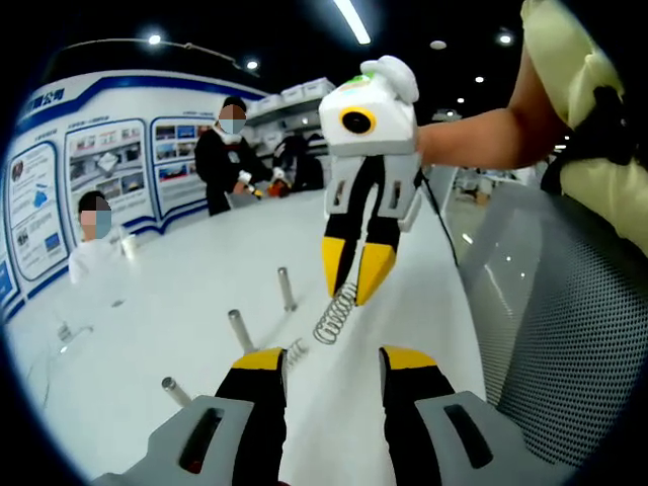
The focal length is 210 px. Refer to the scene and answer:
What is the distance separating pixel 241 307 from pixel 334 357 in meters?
0.158

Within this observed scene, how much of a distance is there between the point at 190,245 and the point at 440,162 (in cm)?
72.3

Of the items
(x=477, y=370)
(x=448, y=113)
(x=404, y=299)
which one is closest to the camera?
(x=477, y=370)

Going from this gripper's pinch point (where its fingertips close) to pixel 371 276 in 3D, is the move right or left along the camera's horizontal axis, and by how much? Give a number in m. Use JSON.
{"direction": "right", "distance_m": 0.026}

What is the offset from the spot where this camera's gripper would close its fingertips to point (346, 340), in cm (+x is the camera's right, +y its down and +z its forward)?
(1.5, 3.7, 9.2)

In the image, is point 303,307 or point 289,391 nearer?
point 289,391

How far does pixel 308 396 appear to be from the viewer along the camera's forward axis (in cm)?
14.7

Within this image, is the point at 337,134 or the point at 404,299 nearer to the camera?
the point at 337,134

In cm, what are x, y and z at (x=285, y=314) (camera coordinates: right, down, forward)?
(-5.5, 8.3, 25.8)

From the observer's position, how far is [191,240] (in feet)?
2.200

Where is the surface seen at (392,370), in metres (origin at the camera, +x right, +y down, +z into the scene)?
(0.027, 0.052, 0.079)

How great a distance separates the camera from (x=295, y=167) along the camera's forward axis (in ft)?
7.492

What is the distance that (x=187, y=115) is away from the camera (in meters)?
1.738

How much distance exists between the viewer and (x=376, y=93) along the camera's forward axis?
119 mm

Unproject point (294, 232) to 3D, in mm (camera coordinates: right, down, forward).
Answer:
(-100, -47, 607)

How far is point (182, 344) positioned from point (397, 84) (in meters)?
0.343

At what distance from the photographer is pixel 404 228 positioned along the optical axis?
156mm

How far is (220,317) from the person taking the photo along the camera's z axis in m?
0.254

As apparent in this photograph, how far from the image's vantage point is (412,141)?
0.145m

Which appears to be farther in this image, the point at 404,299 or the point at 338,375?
the point at 404,299

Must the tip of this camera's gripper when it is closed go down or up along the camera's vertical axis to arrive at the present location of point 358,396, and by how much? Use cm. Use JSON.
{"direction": "down", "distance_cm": 6.1}

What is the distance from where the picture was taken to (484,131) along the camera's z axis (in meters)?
0.188

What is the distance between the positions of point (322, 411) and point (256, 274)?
0.912 feet

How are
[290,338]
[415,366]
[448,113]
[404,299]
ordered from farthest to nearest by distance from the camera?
[448,113] > [404,299] > [290,338] > [415,366]

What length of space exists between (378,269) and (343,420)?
119 millimetres

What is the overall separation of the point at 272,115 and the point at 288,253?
8.991 feet

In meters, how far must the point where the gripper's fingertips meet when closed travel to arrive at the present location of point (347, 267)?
0.073
